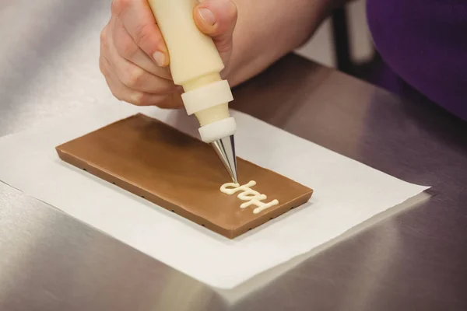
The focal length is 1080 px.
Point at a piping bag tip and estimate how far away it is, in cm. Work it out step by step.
Pixel: (227, 155)
Edges: (222, 138), (236, 183)
Apparent size = √((236 - 222)² + (183 - 138)²) = 47 px
Actual size ≈ 2.7 cm
Distance from the camera = focal length × actual size / apparent size = 1080 × 2.7 / 47 = 62.0 cm
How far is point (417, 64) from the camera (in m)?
0.72
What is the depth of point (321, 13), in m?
0.81
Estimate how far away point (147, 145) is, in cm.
67.3
